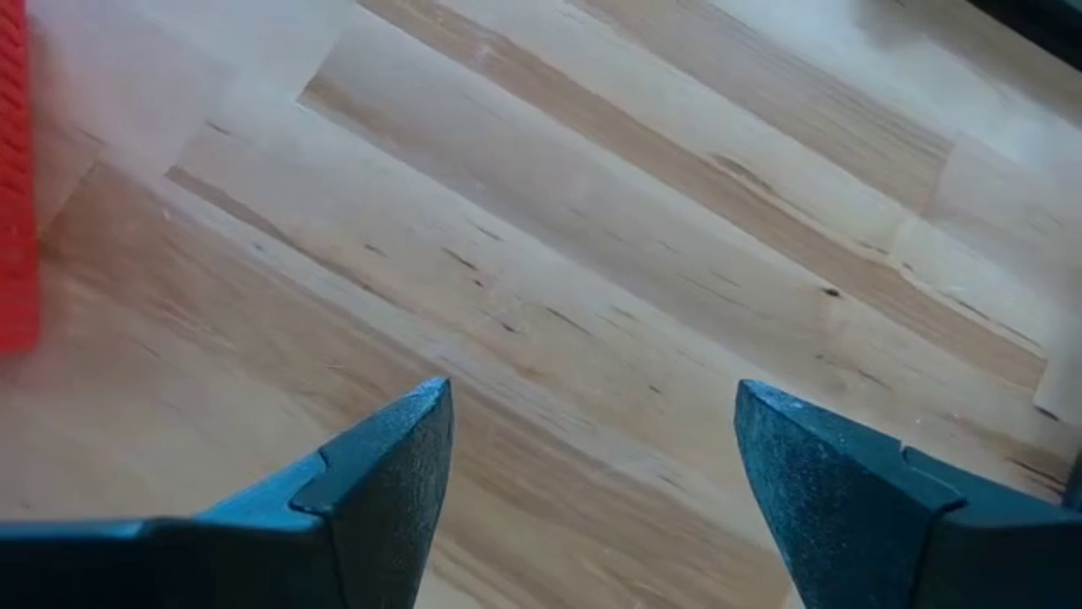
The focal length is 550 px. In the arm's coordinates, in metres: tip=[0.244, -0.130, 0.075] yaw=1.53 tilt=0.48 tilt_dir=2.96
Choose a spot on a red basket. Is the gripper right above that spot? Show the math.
Red basket: at (21, 296)
Where the gripper would land: (562, 387)
Gap right in the image ≈ -0.172 m
Gap up in the image ≈ 0.027 m
Image right, in the arm's axes = (cos(yaw), sin(yaw)) = (cos(1.53), sin(1.53)) = (0.041, 0.999)
Image up, in the arm's axes = (-sin(yaw), cos(yaw)) = (-0.999, 0.041)
Move = gap right * image right + gap up * image up = -0.172 * (0.041, 0.999) + 0.027 * (-0.999, 0.041) = (-0.034, -0.171) m
Target = tip + move = (0.244, -0.130) + (-0.034, -0.171) = (0.210, -0.301) m
Distance to move = sqrt((-0.034)^2 + (-0.171)^2) = 0.174 m
Lined up (within 0.02 m)? 0.174 >= 0.02, so no
